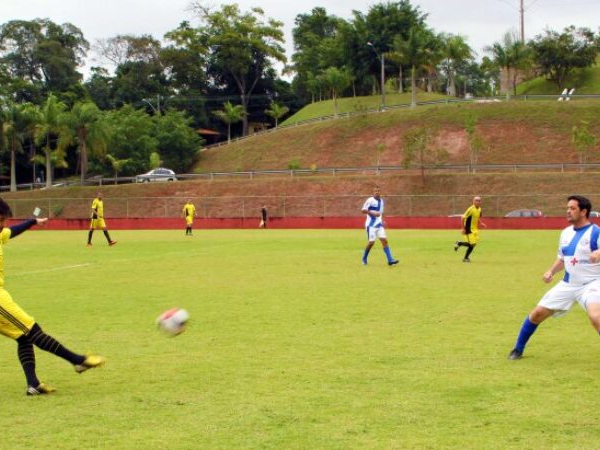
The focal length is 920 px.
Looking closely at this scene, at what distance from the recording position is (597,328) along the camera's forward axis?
9.60 m

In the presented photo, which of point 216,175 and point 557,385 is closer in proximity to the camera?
point 557,385

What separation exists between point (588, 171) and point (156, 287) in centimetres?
5563

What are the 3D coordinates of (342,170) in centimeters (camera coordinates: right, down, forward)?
(336, -433, 7347)

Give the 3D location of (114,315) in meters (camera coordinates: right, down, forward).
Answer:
(-2.89, 1.41, 14.27)

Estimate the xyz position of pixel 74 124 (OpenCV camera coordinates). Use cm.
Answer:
(-1908, -851, 7735)

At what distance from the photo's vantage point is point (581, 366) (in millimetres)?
9892

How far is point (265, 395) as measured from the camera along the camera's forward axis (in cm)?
849

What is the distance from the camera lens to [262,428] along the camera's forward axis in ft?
24.0

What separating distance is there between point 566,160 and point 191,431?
75143mm

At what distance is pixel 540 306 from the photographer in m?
9.98

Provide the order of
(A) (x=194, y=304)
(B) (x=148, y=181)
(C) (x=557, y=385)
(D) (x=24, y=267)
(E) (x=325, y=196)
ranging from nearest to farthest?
1. (C) (x=557, y=385)
2. (A) (x=194, y=304)
3. (D) (x=24, y=267)
4. (E) (x=325, y=196)
5. (B) (x=148, y=181)

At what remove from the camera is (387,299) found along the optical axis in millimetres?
15997

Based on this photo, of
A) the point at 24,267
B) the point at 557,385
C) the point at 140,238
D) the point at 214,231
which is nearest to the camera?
the point at 557,385

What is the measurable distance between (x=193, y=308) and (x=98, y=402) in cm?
684

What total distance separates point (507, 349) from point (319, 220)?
41.3m

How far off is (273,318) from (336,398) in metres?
5.43

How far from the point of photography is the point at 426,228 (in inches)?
1949

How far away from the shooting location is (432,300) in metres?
15.8

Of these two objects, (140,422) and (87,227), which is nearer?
(140,422)

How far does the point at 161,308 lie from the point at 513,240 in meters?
22.6

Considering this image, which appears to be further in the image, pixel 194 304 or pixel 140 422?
pixel 194 304

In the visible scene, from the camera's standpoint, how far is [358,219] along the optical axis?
169 ft
